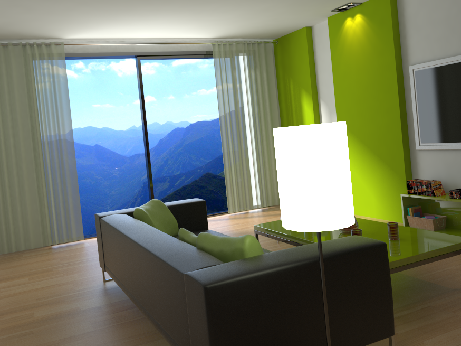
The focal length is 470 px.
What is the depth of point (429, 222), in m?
4.934
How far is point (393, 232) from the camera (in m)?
3.389
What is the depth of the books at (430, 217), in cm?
494.1
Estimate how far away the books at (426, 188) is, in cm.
497.5
